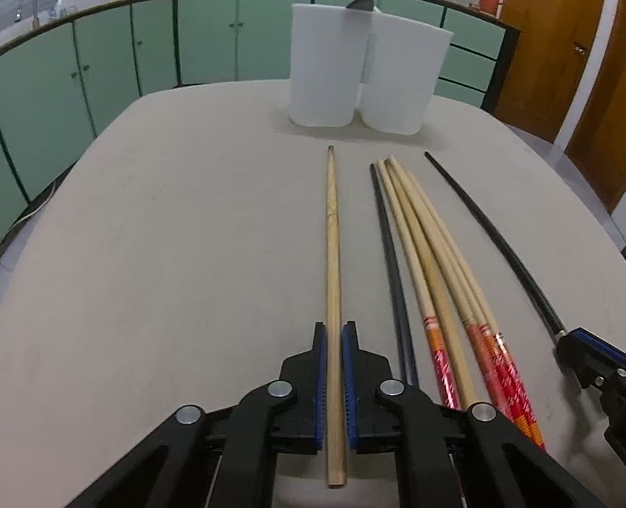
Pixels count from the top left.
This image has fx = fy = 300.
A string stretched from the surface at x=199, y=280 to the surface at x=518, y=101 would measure 2674 mm.
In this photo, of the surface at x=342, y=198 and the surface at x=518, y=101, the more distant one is the surface at x=518, y=101.
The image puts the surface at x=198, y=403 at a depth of 108 mm.
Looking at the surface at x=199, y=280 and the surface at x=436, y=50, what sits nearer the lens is the surface at x=199, y=280.
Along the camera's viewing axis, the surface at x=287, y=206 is 194 mm out.
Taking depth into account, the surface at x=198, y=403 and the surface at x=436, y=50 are 315 mm apart.
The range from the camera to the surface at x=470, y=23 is 1101 mm.
